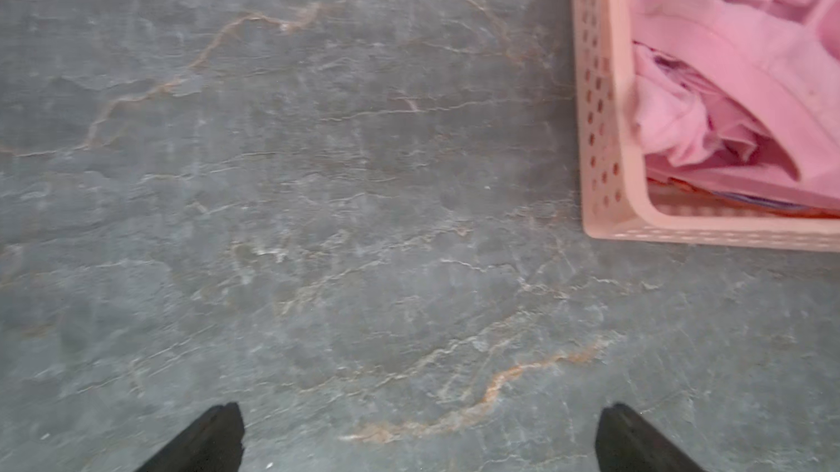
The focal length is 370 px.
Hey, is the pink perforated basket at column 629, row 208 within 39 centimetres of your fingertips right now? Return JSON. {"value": true}
